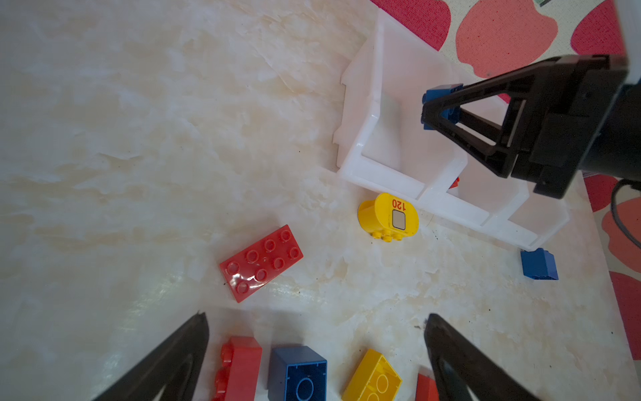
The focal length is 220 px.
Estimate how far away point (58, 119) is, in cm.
16.8
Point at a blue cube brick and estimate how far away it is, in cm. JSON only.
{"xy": [430, 95], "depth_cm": 19.4}
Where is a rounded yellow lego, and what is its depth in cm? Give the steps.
Pixel: (388, 216)
Endpoints: (364, 230), (413, 206)
Span in pixels = √((413 − 364)² + (230 − 206)²) = 55 px
Physical span ≈ 6.2 cm
Distance = focal length × physical span / span in pixels = 220 × 6.2 / 55 = 24.8 cm
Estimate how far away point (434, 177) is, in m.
0.254
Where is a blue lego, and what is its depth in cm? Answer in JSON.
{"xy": [539, 265], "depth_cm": 36.6}
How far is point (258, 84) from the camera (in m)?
0.251
